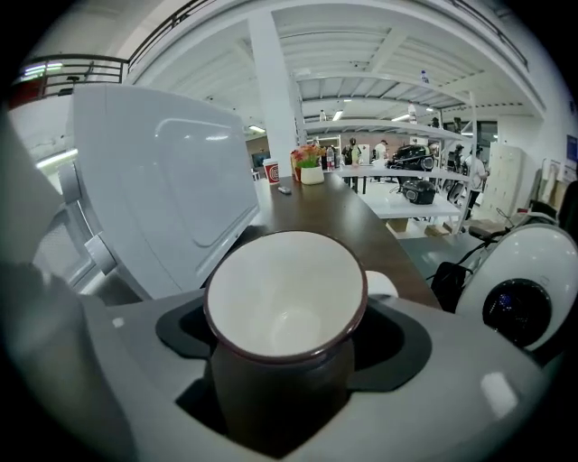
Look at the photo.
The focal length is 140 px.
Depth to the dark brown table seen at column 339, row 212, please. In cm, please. 29.1 centimetres
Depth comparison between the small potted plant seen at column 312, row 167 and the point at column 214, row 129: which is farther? The small potted plant seen at column 312, row 167
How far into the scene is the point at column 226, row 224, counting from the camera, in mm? 217 millimetres
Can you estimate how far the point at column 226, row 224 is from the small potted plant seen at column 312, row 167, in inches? 19.7 inches
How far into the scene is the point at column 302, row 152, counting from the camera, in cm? 52.8 centimetres
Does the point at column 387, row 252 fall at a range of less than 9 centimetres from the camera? No
